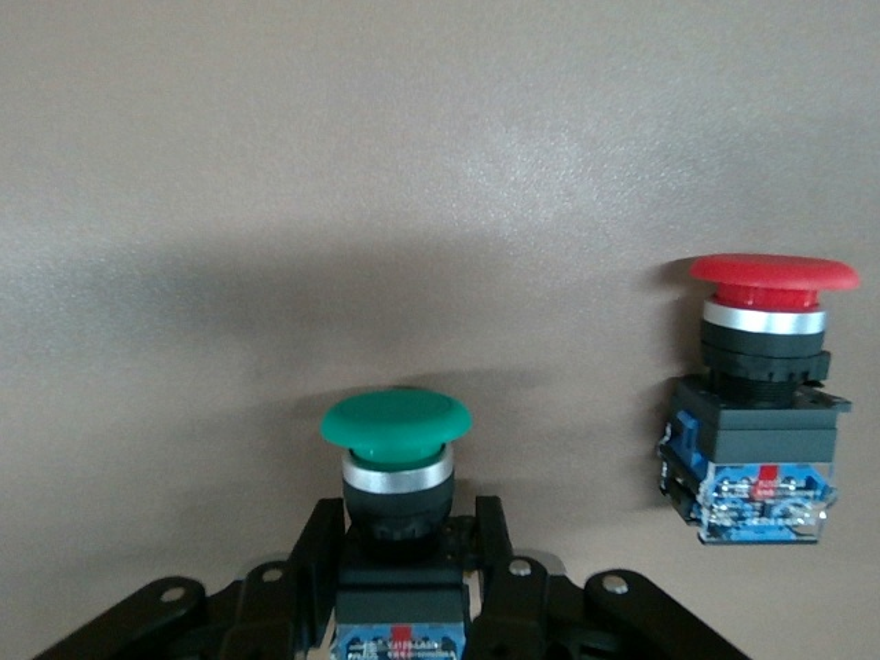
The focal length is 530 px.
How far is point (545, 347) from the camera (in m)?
0.159
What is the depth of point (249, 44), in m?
0.141
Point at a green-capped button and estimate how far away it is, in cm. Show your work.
Location: (392, 426)
Edges: (324, 438), (469, 417)
Span in the image = sqrt((469 - 324)^2 + (438 - 417)^2) = 147 px
True span: about 3.6 cm
Depth = focal length * true span / span in the image = 530 * 3.6 / 147 = 13.0 cm
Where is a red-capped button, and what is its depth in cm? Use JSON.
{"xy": [772, 282], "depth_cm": 12.8}
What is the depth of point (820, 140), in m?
0.150
